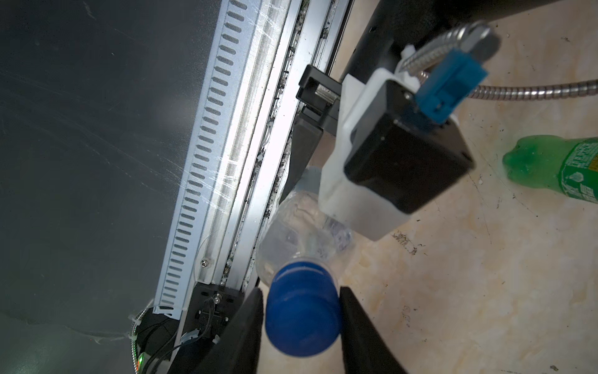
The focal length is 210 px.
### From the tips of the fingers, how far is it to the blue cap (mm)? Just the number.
16

